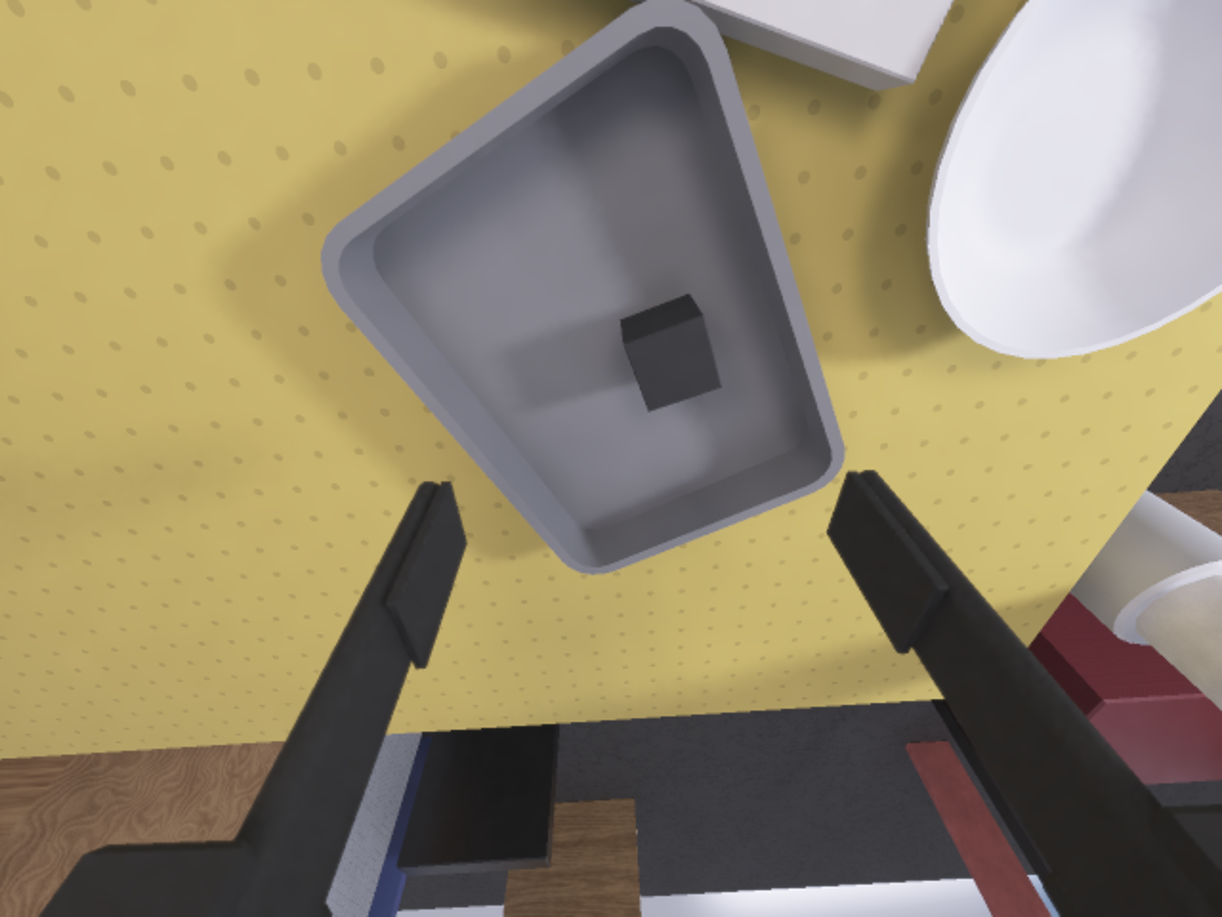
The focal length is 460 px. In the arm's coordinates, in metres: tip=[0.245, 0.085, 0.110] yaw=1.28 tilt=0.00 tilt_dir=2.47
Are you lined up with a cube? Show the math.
Cube: pixel (671, 352)
Going straight down, the gripper lands at: (623, 332)
Offset right in the picture ≈ 0.018 m
Offset up in the picture ≈ 0.002 m
Picture right, in the arm's axes = (cos(yaw), sin(yaw)) = (cos(1.28), sin(1.28)) = (0.287, 0.958)
Picture up, in the arm's axes = (-sin(yaw), cos(yaw)) = (-0.958, 0.287)
Move = offset right × picture right + offset up × picture up = 0.018 × (0.287, 0.958) + 0.002 × (-0.958, 0.287) = (0.003, 0.018) m
Goal = tip + move = (0.245, 0.085) + (0.003, 0.018) = (0.248, 0.103) m
Length of the move = √(0.003² + 0.018²) = 0.018 m
Lined up (within 0.02 m)? 0.018 < 0.02, so yes
